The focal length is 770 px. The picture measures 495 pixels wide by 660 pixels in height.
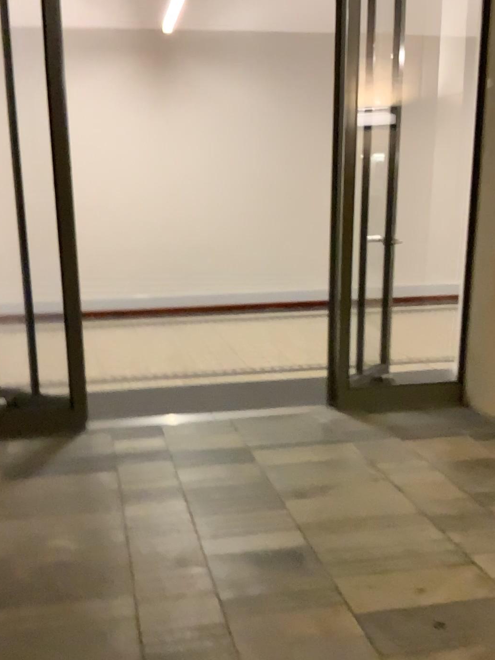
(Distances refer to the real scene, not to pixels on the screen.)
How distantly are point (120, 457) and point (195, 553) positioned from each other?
1226 millimetres

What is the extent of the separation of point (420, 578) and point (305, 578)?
0.44m

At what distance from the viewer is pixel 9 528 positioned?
11.0 feet

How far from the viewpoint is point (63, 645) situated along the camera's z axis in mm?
2495

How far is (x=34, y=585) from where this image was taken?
2.88 meters

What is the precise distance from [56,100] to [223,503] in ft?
8.09

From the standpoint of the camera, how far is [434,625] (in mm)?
2625

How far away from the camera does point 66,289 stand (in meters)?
4.54

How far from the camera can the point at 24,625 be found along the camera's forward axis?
103 inches

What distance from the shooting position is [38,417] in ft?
15.7

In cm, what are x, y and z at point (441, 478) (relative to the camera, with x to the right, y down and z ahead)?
(100, 76, 391)

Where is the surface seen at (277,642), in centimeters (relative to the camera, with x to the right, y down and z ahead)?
(10, 105, 252)

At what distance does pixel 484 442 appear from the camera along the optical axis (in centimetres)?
442

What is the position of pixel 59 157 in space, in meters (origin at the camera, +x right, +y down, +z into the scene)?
(-1.07, -0.98, 4.40)

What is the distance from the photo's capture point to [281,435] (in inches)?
179
